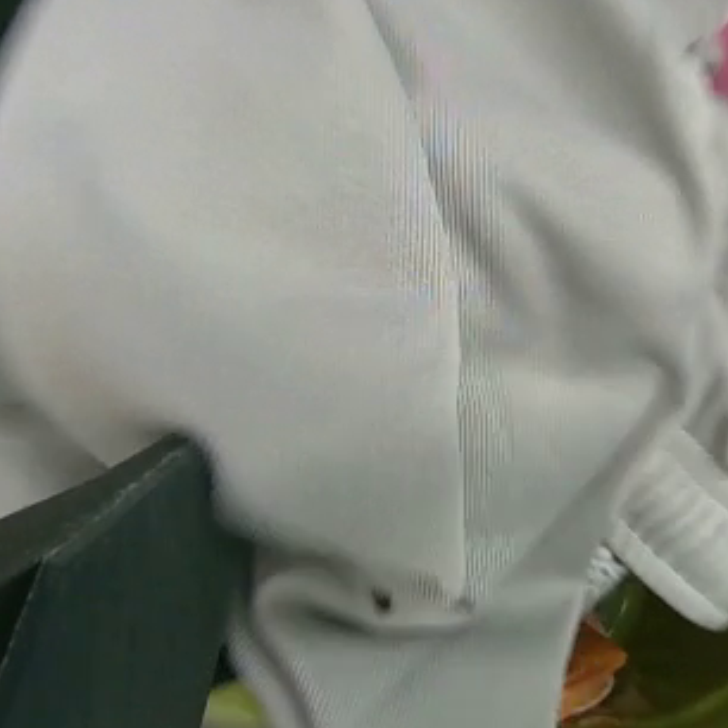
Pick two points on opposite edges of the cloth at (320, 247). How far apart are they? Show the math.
Physical span ≈ 16.0 cm
Edges: (0, 55), (657, 449)
Span in the image = √((657 - 0)² + (449 - 55)²) = 766 px
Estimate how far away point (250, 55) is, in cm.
17.9
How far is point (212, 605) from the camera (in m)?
0.129
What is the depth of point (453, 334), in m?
0.168
